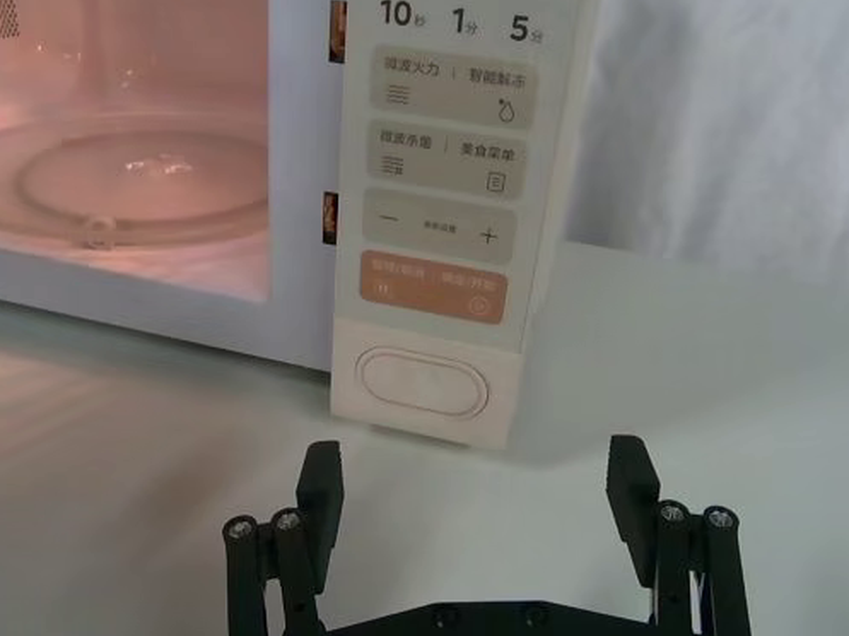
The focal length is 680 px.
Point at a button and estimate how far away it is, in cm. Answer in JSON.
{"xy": [422, 382], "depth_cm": 28.6}
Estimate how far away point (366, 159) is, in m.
0.25
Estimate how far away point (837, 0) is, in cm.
52.0
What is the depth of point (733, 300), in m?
0.48
